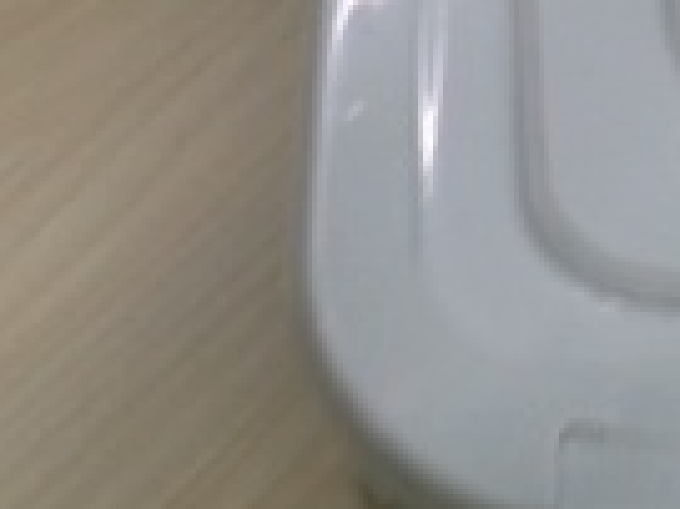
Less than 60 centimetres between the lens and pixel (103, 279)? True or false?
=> true
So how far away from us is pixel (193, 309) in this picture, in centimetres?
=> 30
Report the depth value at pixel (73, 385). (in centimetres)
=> 29
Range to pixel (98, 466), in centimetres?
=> 28
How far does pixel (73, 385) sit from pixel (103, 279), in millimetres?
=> 31
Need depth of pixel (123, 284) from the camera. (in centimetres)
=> 30
